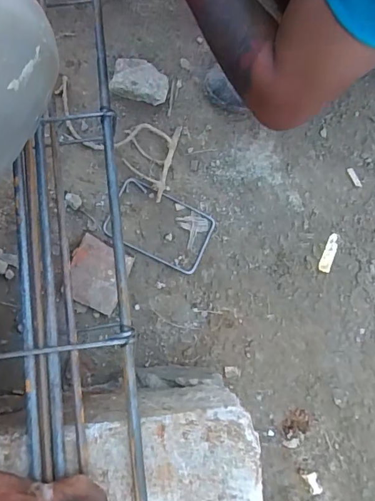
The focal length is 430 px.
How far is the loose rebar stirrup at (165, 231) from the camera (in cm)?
62.4
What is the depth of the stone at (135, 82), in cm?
66.5
